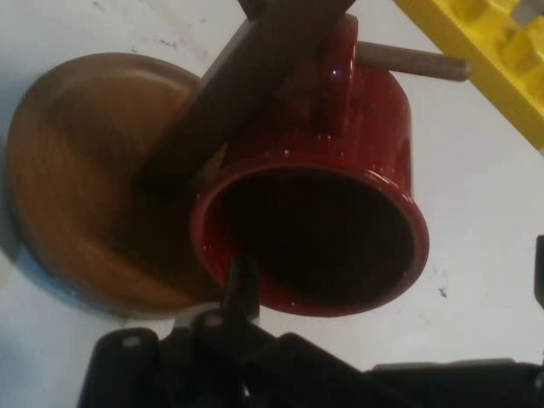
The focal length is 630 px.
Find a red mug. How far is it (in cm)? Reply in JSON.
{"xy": [332, 199], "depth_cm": 31.3}
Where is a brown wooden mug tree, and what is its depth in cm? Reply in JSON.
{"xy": [290, 23], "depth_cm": 22.2}
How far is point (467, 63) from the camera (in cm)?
23.3
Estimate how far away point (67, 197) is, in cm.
28.7
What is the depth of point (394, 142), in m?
0.259
